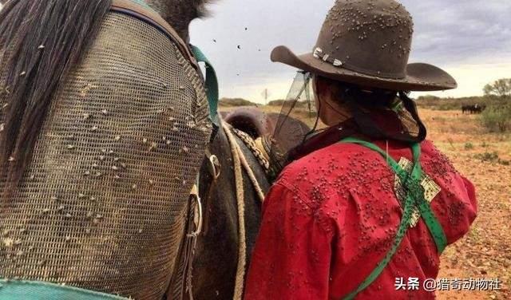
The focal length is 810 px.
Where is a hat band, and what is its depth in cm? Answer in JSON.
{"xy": [351, 68], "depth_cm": 163.2}
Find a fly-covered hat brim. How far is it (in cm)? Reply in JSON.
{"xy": [348, 76], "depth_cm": 159.7}
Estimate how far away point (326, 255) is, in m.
1.495
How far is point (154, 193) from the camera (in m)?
1.228
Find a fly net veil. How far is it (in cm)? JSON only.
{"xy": [348, 114], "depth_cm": 165.8}
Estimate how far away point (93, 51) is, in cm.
126.6
